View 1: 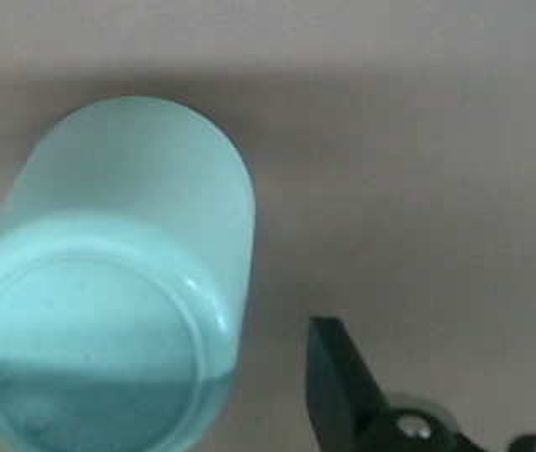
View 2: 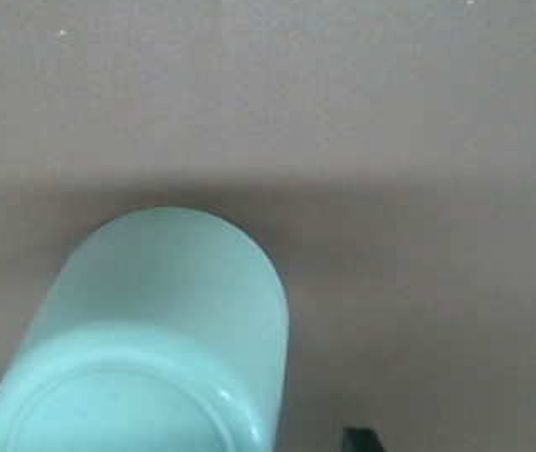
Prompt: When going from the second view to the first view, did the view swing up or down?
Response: Down

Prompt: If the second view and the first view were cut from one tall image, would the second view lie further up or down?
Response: Up

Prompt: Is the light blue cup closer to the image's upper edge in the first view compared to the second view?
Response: Yes

